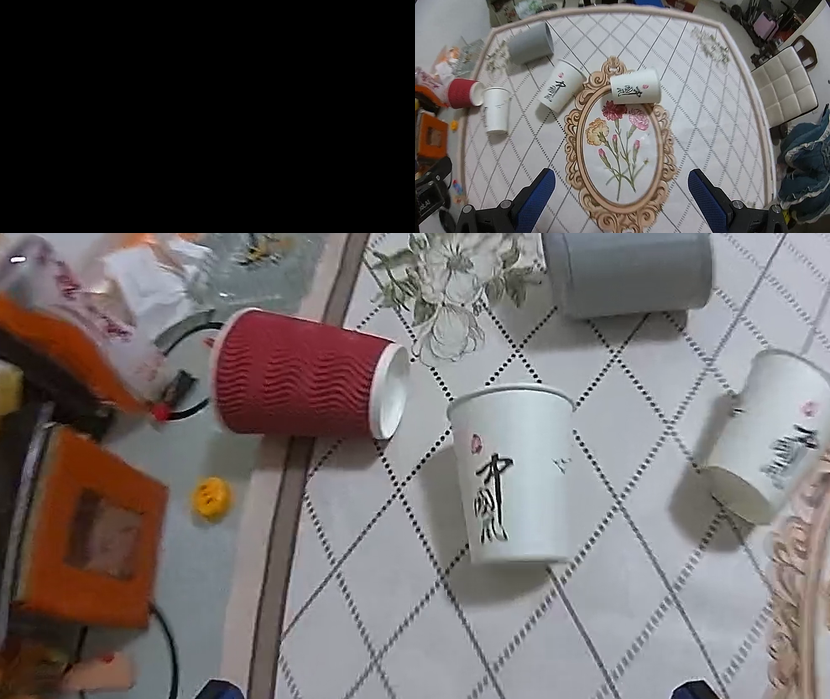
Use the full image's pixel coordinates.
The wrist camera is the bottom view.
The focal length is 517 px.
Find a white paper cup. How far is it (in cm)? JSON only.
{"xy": [515, 477], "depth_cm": 25.6}
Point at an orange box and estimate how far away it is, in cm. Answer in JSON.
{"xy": [78, 532], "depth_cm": 26.9}
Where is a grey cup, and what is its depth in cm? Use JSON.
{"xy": [627, 253], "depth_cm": 27.2}
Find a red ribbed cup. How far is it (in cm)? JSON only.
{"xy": [303, 384], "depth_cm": 28.5}
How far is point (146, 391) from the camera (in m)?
0.370
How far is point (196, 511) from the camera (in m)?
0.341
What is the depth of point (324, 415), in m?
0.295
